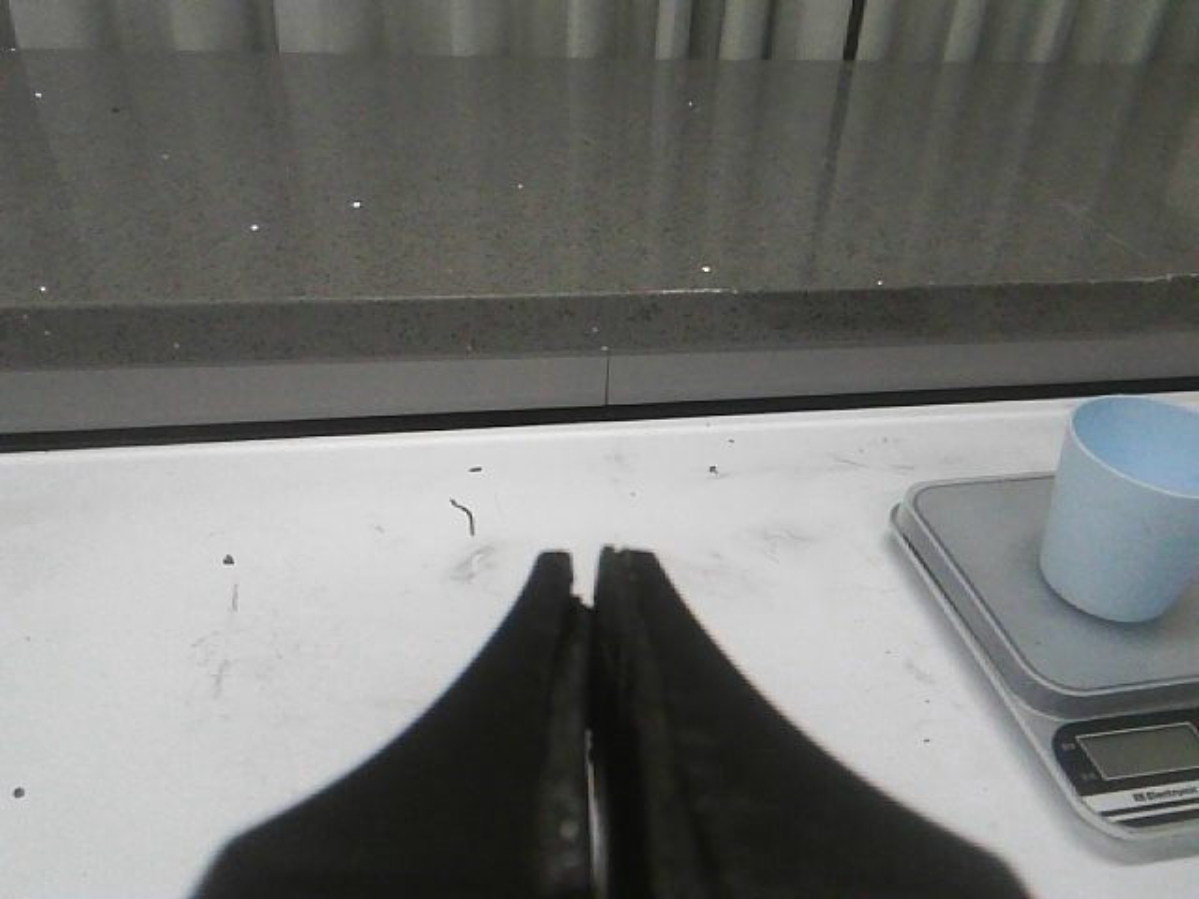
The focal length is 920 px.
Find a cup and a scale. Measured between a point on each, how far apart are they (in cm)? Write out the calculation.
Cup: at (1121, 525), depth ~ 38.5 cm
Scale: at (1100, 693), depth ~ 38.7 cm
Gap across the image ~ 7.1 cm
Depth gap = 38.7 - 38.5 = 0.2 cm
Distance = sqrt(gap across the image**2 + depth gap**2) = sqrt(7.1**2 + 0.2**2) = 7.1 cm
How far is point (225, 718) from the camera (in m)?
0.402
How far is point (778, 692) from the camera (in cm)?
42.4
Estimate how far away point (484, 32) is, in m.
1.071
